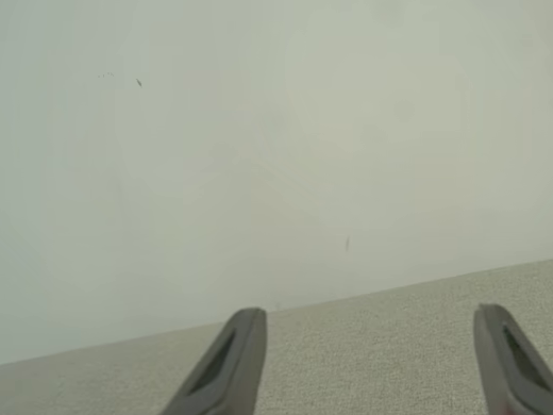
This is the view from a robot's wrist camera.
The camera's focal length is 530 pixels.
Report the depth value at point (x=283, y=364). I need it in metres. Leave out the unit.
0.39
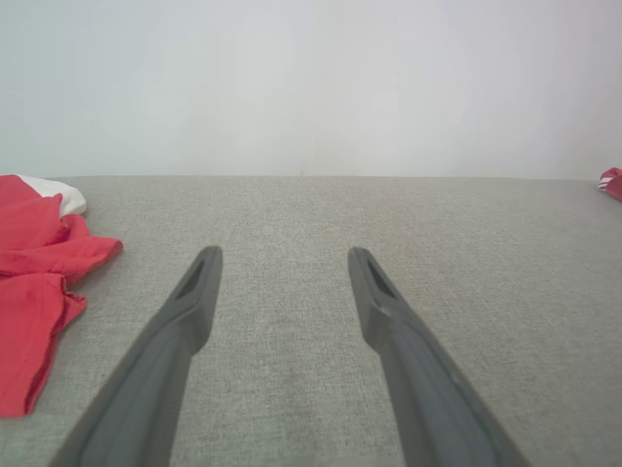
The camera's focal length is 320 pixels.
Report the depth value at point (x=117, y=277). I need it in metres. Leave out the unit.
0.20
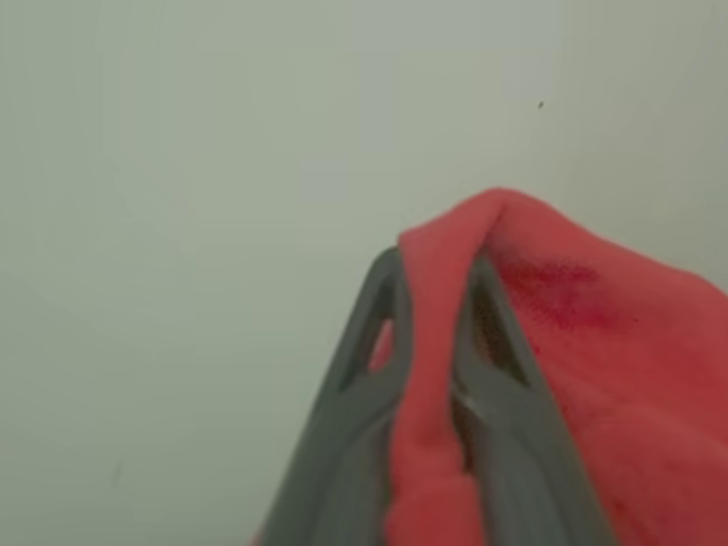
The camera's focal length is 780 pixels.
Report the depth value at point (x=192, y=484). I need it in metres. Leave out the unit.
0.56
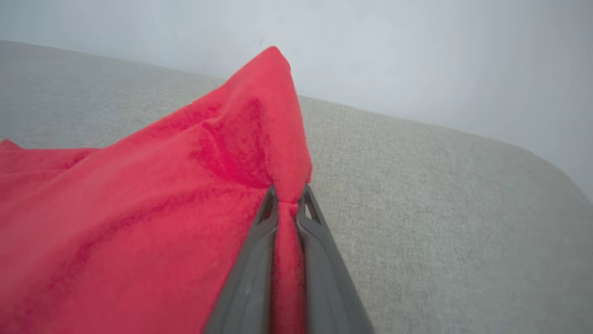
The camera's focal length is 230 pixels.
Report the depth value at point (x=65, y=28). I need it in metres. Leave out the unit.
0.46
